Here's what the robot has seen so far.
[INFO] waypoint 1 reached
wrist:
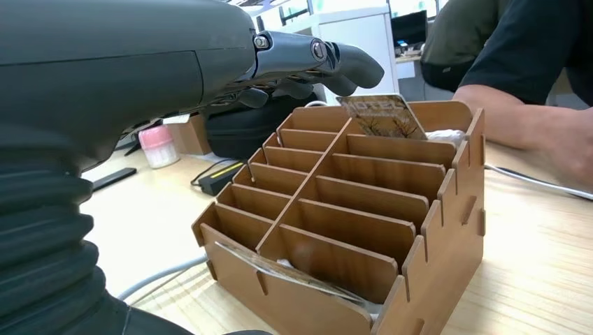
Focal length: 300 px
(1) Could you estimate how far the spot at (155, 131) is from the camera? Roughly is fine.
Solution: 33 inches
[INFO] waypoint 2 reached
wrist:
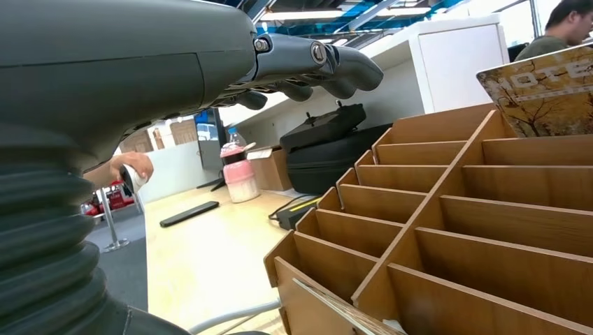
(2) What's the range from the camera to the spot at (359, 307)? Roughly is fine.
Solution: 5 inches
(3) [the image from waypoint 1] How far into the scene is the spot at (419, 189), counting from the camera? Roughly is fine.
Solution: 8 inches
